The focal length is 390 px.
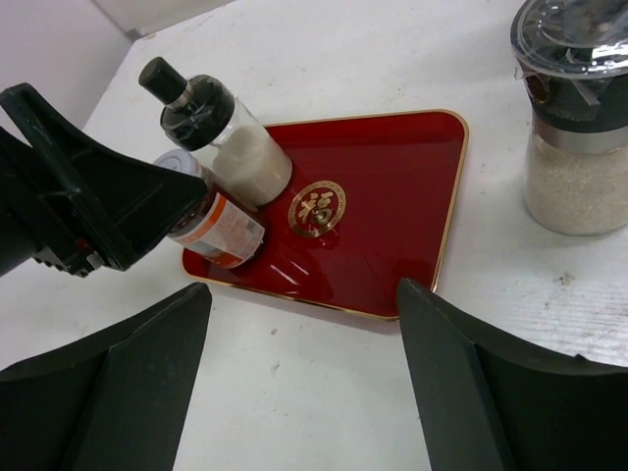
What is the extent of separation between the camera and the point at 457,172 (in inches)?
10.27

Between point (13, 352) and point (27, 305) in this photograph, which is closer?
point (13, 352)

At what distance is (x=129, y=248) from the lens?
21.3cm

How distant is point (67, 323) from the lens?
43.9cm

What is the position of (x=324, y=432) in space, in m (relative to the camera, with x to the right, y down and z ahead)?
(0.006, 0.126, 0.250)

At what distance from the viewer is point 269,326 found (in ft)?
1.004

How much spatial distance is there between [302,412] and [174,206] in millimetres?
163

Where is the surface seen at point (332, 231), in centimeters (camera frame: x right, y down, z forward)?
(1.3, -0.6, 31.4)

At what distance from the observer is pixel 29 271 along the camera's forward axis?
1.759ft

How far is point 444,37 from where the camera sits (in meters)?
0.354

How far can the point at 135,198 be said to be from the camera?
0.754ft

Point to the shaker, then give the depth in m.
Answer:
(580, 127), 0.158 m

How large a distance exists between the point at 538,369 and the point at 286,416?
0.776 ft

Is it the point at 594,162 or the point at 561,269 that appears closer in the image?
the point at 594,162

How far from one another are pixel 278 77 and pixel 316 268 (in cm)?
26.2

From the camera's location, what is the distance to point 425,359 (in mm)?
110

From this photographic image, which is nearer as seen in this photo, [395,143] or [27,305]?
[395,143]

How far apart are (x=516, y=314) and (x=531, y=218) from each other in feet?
0.212

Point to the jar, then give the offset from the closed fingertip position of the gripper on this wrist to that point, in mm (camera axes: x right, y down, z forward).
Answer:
(211, 226), offset (-72, -29, 136)
